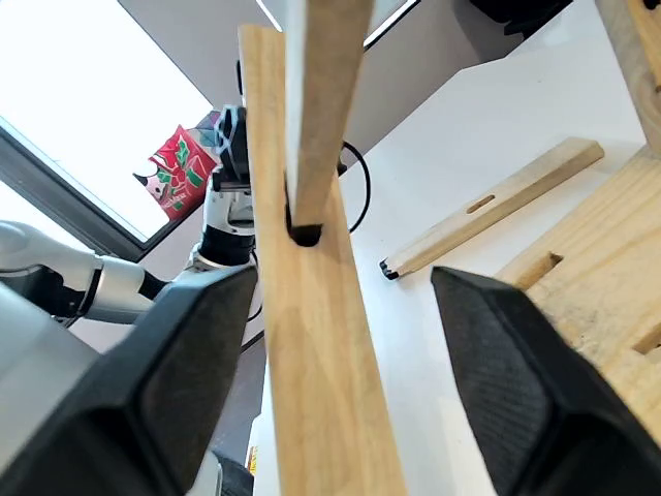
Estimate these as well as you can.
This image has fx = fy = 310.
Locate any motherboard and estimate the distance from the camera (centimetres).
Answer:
No motherboard in this image.
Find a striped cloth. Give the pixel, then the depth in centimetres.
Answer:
Not in frame.
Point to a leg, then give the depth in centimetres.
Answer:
(438, 244), 35.1 cm
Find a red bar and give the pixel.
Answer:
Can't see any red bar.
